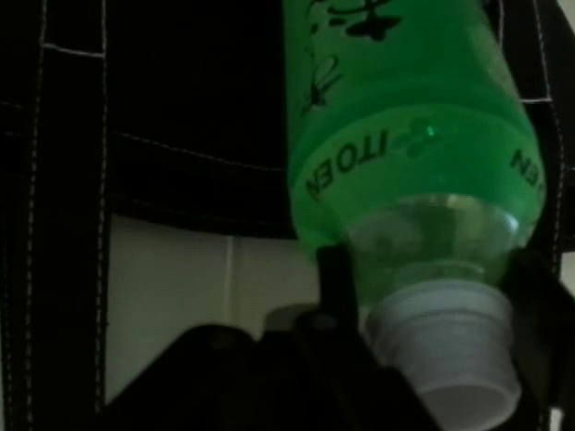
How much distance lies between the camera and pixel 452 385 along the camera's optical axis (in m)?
0.133

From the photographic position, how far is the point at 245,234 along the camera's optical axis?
358 millimetres

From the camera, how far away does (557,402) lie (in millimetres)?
135

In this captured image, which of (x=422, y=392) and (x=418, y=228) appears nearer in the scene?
(x=422, y=392)

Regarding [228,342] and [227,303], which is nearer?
[228,342]

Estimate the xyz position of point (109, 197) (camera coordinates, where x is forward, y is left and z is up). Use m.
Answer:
(0.259, 0.067, 0.007)

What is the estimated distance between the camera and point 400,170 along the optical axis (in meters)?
0.158

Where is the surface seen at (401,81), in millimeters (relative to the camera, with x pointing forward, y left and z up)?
(166, -28, 33)

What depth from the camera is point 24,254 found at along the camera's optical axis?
0.237m

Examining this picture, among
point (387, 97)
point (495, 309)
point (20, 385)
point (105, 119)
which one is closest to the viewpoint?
point (495, 309)

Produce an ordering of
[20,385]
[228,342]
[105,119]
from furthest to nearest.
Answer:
[105,119]
[20,385]
[228,342]

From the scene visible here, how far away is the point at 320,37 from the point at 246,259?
19.5 cm

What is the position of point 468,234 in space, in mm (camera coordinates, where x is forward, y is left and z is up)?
(155, -41, -4)

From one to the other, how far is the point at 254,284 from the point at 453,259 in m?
0.215

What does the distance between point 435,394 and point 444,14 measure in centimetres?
10.2

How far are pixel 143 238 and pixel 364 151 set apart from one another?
0.217m

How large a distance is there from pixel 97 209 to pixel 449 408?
0.161 metres

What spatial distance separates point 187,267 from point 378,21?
205 mm

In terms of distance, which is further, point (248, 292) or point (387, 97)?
point (248, 292)

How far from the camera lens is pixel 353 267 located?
0.520 feet

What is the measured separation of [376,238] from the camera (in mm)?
159

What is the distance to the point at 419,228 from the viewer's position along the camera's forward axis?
15.5 cm

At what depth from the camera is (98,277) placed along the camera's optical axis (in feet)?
0.800
